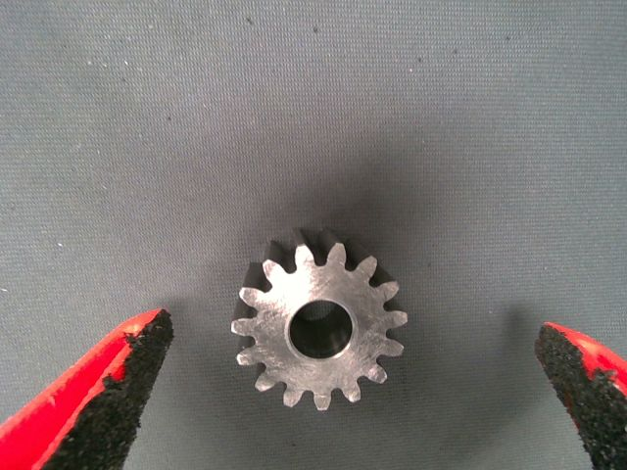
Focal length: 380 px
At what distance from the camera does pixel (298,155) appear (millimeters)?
105 mm
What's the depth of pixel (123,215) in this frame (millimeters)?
103 mm
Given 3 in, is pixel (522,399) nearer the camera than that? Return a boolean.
false
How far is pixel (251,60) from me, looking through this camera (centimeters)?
10.0 cm
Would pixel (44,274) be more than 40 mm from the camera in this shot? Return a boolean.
true
